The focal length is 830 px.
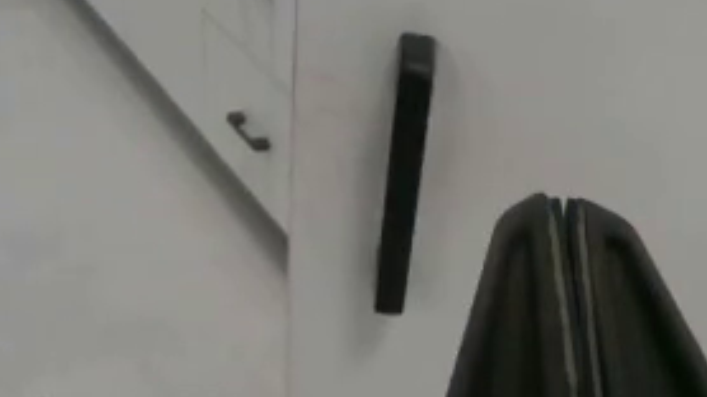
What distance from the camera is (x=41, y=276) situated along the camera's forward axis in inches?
51.30

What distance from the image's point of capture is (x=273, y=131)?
1152 millimetres

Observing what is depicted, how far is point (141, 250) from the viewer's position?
4.521 feet

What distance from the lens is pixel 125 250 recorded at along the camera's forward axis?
54.13 inches

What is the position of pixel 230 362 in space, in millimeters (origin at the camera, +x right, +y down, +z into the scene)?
(-163, 226, 1169)

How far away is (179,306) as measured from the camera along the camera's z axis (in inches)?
49.92

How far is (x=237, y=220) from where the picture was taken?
1.474 m

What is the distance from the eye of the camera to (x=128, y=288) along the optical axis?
1294 millimetres

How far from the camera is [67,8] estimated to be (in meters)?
2.251

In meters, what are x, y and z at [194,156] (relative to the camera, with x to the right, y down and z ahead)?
(-0.289, -0.076, 1.649)

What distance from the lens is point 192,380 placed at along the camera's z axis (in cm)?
113.4

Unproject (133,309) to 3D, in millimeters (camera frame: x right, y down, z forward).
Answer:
(-308, 162, 1255)
